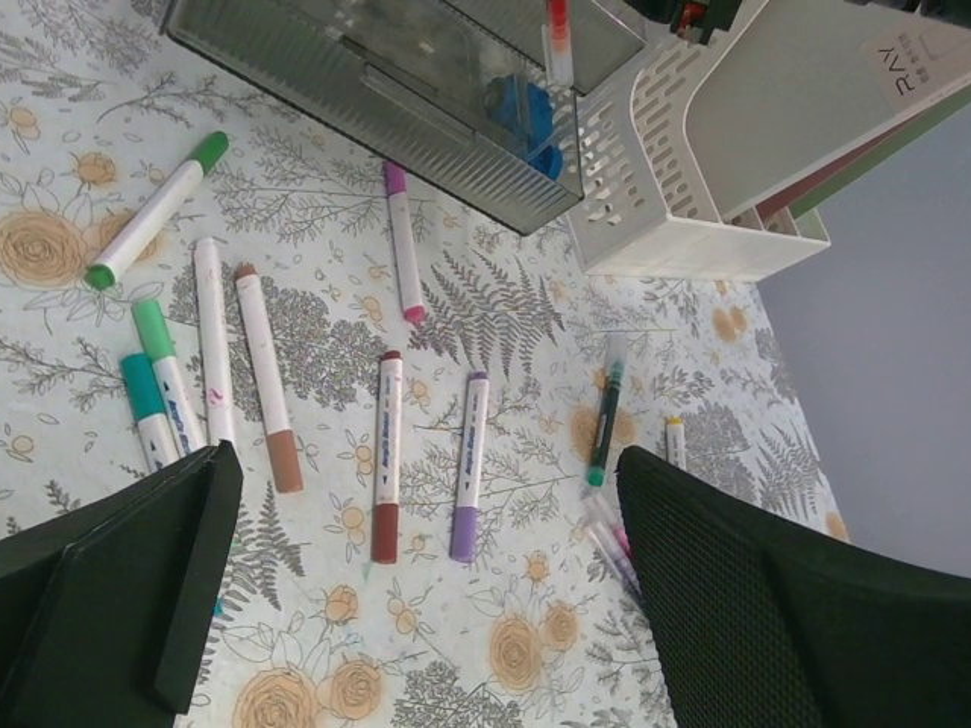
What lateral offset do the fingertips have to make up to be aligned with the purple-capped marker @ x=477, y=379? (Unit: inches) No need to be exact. right by 1 in
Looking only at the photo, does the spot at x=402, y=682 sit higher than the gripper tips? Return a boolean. false
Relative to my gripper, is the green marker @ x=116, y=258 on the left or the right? left
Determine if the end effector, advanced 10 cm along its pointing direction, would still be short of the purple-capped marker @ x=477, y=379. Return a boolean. true
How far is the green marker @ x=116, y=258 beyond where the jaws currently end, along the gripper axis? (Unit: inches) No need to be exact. 6 in
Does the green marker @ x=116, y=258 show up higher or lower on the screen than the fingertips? higher
